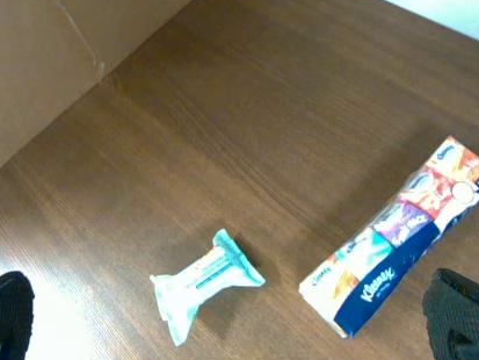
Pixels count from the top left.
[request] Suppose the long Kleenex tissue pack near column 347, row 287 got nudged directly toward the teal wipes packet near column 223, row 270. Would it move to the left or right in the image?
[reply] Left.
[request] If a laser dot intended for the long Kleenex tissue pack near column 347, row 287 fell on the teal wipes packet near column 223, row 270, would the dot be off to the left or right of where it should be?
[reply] Left.
